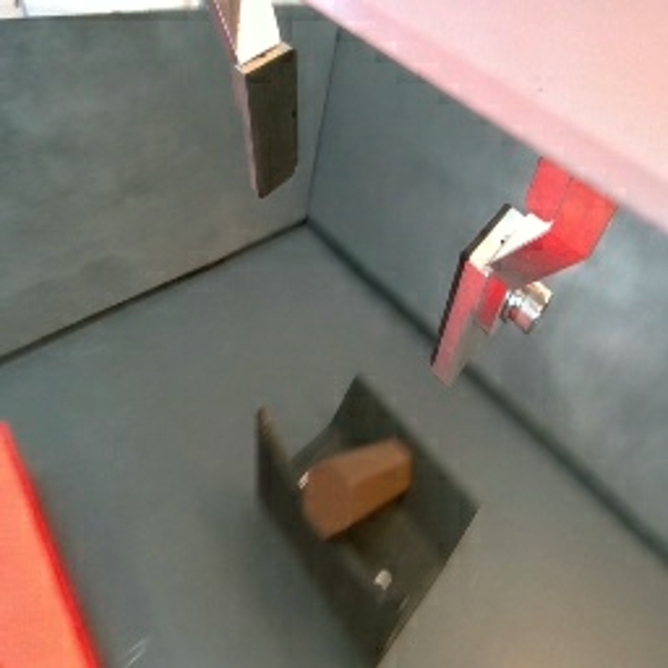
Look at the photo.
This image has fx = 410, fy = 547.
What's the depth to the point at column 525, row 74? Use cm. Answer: 6.4
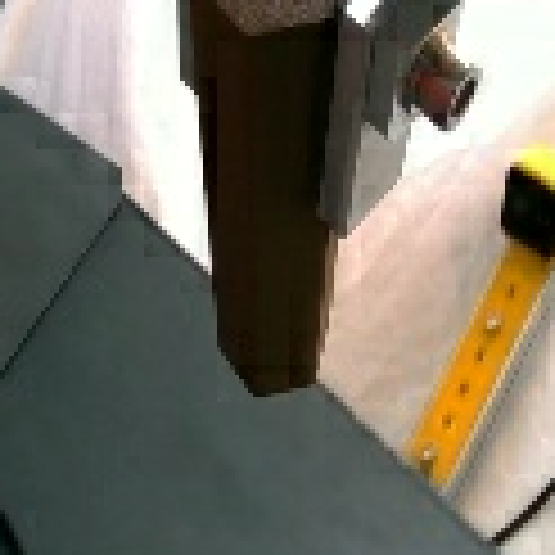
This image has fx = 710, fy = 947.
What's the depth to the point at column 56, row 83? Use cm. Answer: 82.7
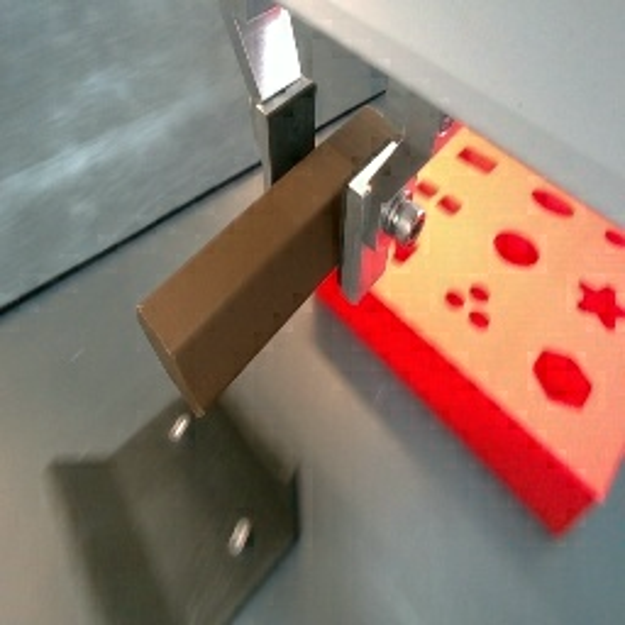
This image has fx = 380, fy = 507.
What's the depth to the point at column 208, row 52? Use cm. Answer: 44.1
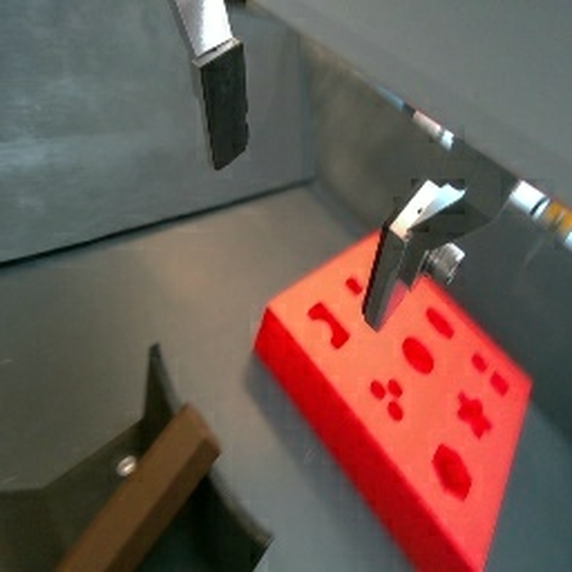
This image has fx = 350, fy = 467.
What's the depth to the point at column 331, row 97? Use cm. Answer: 59.0
